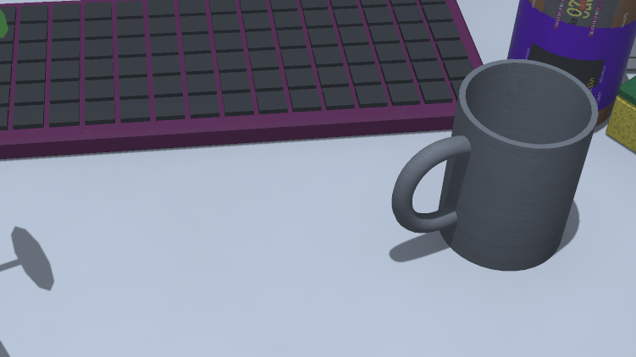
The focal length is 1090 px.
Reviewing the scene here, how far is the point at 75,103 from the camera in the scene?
600mm

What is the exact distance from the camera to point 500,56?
0.679 metres

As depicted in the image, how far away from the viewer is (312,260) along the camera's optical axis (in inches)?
21.57

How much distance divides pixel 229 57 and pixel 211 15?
0.154 ft

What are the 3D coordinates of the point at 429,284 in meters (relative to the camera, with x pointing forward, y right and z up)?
(0.540, 0.056, -0.053)

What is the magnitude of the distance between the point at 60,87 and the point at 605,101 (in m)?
0.307

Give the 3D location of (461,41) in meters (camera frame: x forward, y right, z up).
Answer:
(0.659, 0.088, 0.084)

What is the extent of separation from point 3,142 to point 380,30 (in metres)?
0.233

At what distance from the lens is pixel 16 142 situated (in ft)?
1.908

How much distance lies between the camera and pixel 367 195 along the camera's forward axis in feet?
1.914

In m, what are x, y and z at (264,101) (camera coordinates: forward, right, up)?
(0.610, -0.030, 0.043)

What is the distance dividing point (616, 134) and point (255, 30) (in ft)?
0.730

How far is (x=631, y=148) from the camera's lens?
2.026 ft

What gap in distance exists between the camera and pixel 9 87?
1.994ft

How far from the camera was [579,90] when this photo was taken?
526mm

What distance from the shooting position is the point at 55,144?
58.6 cm
